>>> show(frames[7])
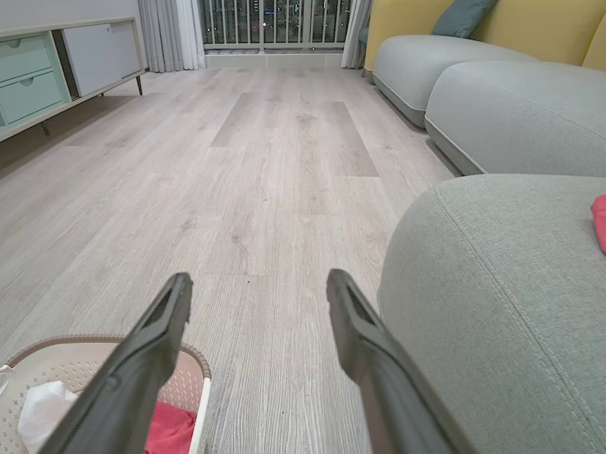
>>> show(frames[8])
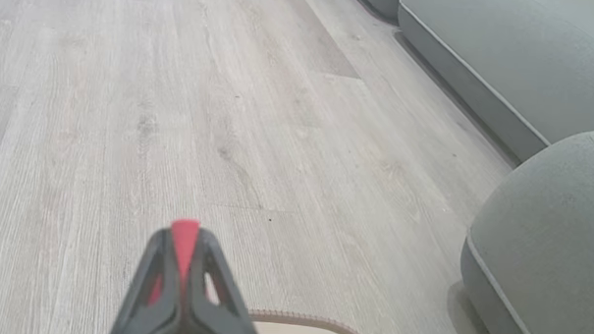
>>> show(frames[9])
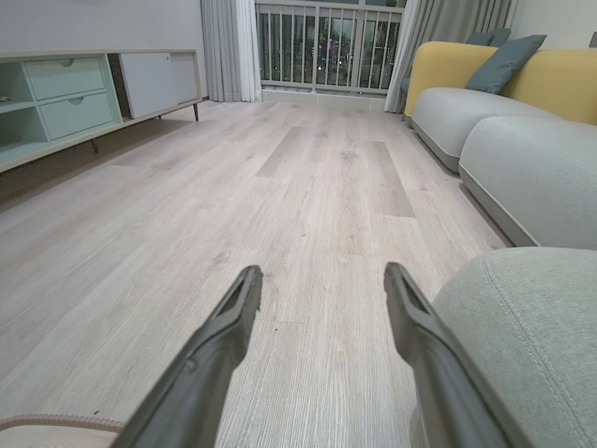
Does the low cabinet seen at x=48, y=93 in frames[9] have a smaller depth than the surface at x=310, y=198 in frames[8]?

No

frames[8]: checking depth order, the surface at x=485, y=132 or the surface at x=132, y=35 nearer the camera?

surface at x=132, y=35

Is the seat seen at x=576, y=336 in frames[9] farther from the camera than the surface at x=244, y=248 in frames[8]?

No

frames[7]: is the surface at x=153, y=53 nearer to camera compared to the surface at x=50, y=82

No

